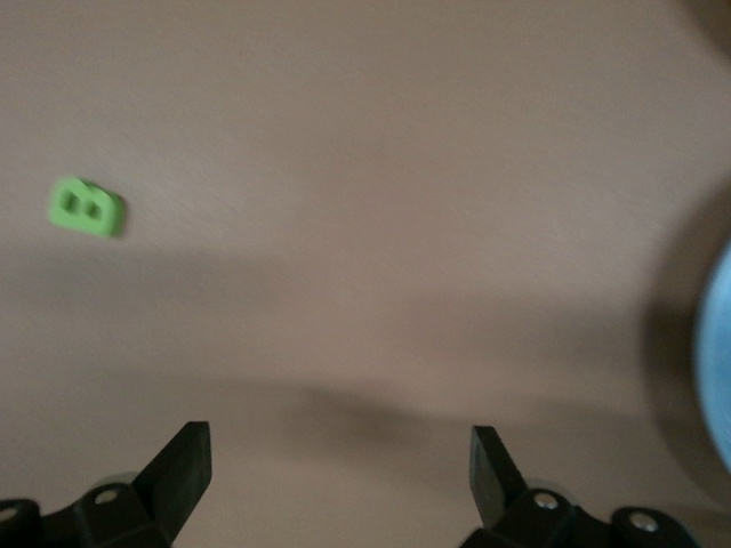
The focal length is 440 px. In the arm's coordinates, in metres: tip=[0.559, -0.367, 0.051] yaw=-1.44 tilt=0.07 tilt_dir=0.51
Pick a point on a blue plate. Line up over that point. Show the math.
Blue plate: at (712, 353)
Where the gripper would land: (351, 401)
Error right in the image ≈ 0.167 m
Error up in the image ≈ 0.024 m
Image right, in the arm's axes = (cos(yaw), sin(yaw)) = (cos(-1.44), sin(-1.44)) = (0.130, -0.991)
Image up, in the arm's axes = (-sin(yaw), cos(yaw)) = (0.991, 0.130)
Move = error right * image right + error up * image up = 0.167 * (0.130, -0.991) + 0.024 * (0.991, 0.130) = (0.045, -0.162) m
New position = tip + move = (0.559, -0.367) + (0.045, -0.162) = (0.604, -0.529) m
Length of the move = sqrt(0.045^2 + (-0.162)^2) = 0.168 m
Lined up before moving (within 0.02 m)? 0.168 >= 0.02, so no
